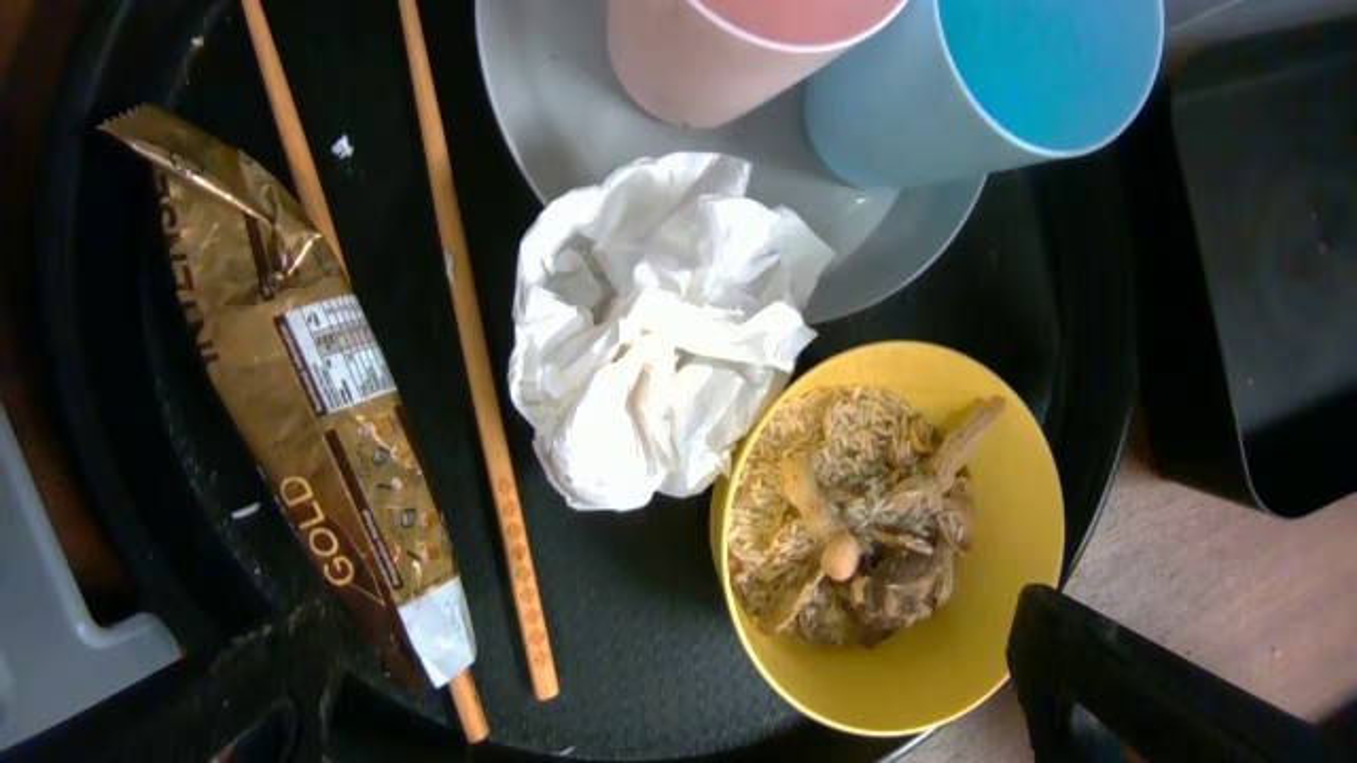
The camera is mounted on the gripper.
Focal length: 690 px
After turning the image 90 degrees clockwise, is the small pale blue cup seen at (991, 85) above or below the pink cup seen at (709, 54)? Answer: below
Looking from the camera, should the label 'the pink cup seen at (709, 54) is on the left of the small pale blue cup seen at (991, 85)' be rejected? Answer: no
